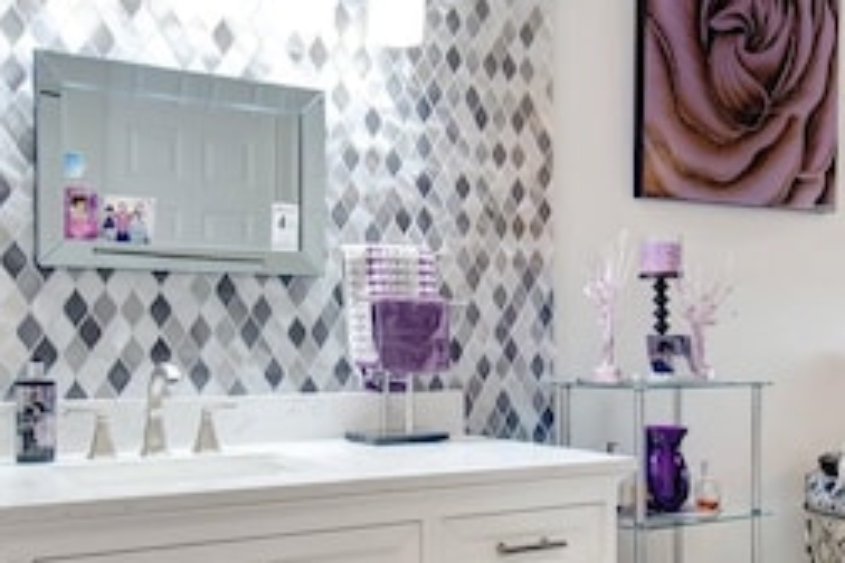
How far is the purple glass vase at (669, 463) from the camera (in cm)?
261.5
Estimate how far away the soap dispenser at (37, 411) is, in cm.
198.1
